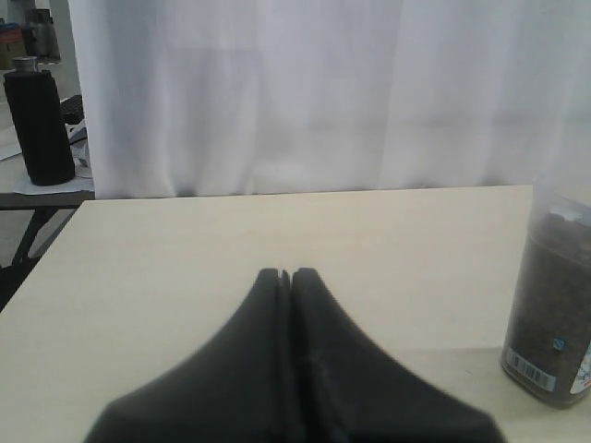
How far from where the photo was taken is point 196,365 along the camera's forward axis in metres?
0.070

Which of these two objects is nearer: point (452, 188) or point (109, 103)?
point (109, 103)

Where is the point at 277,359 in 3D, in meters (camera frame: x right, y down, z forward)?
(-0.003, 0.026, 0.074)

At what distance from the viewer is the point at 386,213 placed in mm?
641

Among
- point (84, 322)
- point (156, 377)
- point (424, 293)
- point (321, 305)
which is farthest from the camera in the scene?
point (424, 293)

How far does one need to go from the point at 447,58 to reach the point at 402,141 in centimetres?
12.8

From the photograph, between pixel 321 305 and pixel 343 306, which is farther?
pixel 343 306

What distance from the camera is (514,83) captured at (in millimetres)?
653

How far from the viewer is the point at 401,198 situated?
0.685 metres

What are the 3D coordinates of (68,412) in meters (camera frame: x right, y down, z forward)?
(-0.167, 0.157, 0.341)

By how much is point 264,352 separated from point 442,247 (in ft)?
1.703

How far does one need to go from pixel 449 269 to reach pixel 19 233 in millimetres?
698

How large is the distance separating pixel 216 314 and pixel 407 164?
15.39 inches

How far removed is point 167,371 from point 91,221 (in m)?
0.319

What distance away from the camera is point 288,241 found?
1.879 feet

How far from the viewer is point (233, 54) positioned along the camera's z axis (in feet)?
1.957

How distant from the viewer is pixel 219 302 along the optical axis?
18.14 inches

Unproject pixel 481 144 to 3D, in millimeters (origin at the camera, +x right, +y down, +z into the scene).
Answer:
(284, -85, 692)

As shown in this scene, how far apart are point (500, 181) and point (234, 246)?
0.443m

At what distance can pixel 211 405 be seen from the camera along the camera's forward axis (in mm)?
56

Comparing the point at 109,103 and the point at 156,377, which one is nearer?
the point at 156,377

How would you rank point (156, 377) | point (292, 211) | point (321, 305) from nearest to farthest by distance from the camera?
1. point (321, 305)
2. point (156, 377)
3. point (292, 211)

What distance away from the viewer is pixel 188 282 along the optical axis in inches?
19.31
